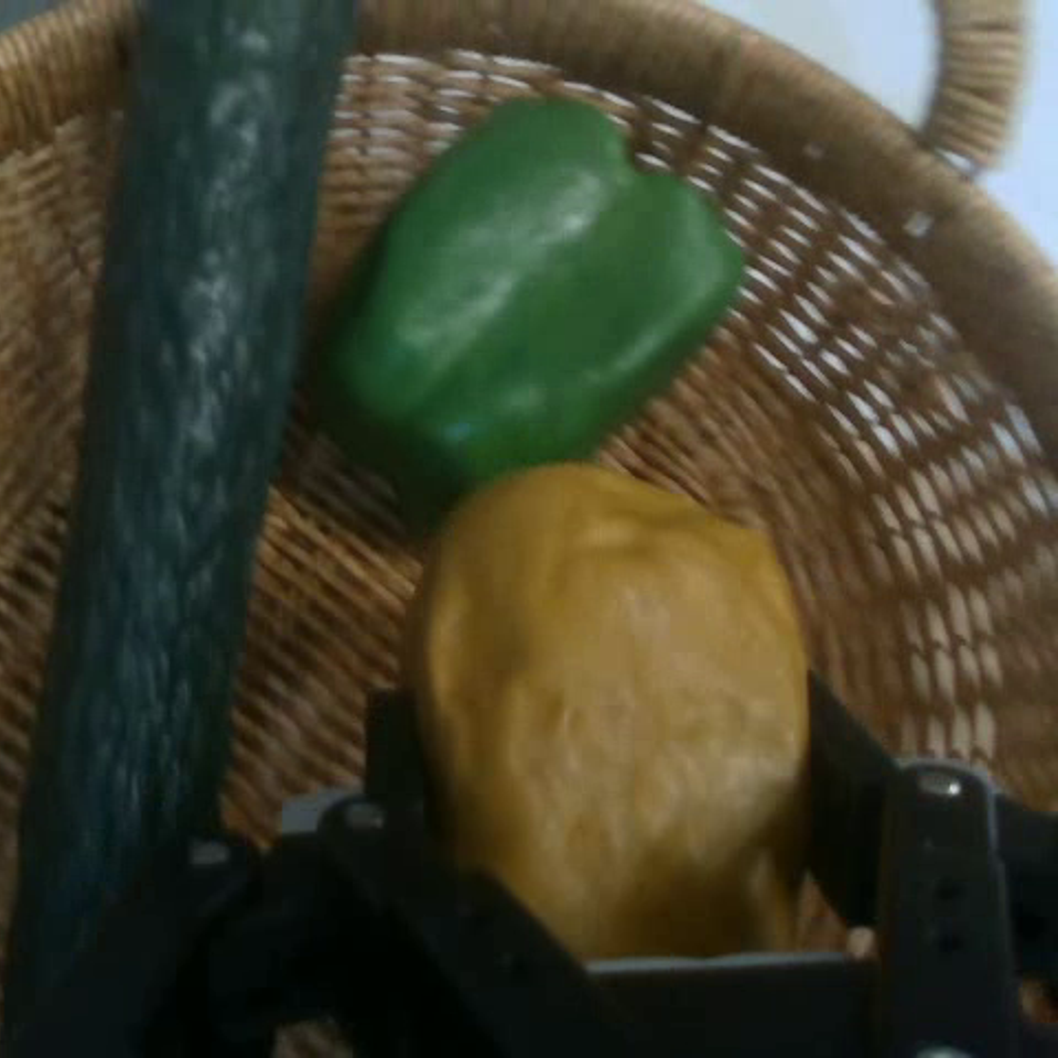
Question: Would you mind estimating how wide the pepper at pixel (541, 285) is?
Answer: roughly 8.5 centimeters

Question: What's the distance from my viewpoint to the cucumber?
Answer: roughly 22.3 centimeters

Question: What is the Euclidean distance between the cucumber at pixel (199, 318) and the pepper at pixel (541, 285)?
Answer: roughly 7.8 centimeters

